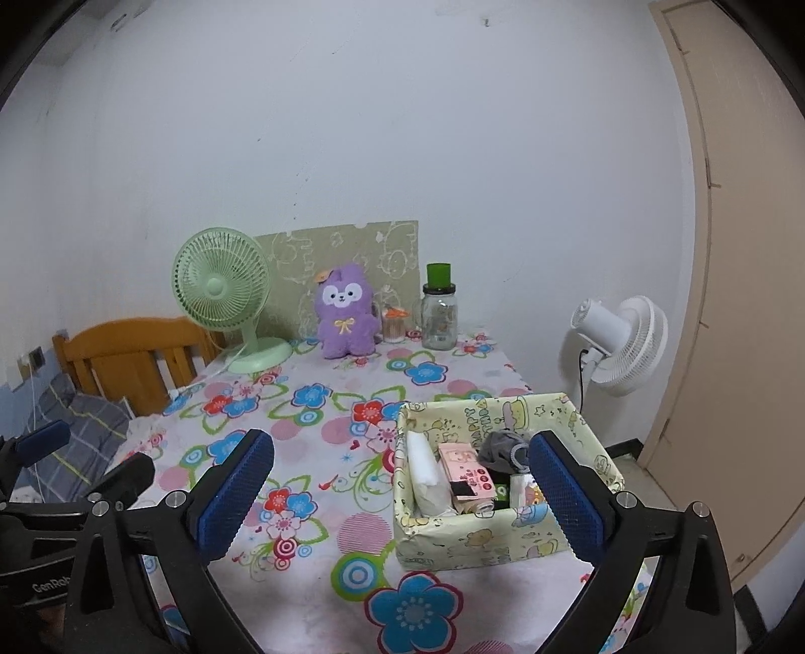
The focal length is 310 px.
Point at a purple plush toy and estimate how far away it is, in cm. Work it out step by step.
Location: (347, 312)
Edge pixels: (317, 313), (371, 308)
Apparent span = √((371 - 317)² + (313 - 308)²) = 54 px
Physical span ≈ 12.5 cm
Distance from the camera = focal length × physical span / apparent span = 310 × 12.5 / 54 = 71.8 cm
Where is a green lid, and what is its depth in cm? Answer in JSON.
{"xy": [438, 275], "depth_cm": 63.3}
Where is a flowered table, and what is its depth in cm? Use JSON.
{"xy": [312, 418], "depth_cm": 47.8}
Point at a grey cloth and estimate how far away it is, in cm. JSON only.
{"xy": [503, 451], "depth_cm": 27.7}
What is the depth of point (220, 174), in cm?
61.7
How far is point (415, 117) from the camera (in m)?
0.61
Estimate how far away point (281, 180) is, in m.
0.65
